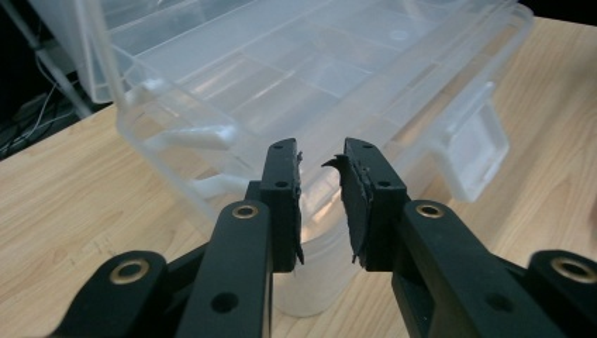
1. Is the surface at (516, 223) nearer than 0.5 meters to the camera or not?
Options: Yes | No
Yes
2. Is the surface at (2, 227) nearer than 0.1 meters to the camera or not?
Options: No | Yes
No
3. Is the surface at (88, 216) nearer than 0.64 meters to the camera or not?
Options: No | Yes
Yes
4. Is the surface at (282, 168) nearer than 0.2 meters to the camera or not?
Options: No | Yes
Yes
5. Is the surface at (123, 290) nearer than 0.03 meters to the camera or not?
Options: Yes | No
No
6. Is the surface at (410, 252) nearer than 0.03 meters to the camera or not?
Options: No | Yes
No
